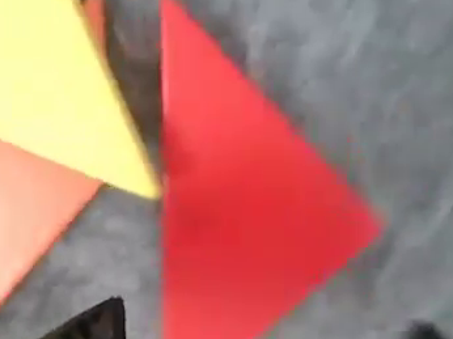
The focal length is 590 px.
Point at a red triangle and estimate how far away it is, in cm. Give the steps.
Pixel: (261, 219)
Edges: (163, 202), (362, 201)
Apparent size = sqrt((362 - 163)^2 + (202 - 201)^2) = 199 px
Actual size ≈ 4.4 cm
Depth = focal length * actual size / apparent size = 590 * 4.4 / 199 = 13.0 cm
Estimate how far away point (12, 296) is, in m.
0.144
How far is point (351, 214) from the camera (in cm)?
13.1
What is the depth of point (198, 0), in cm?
12.3
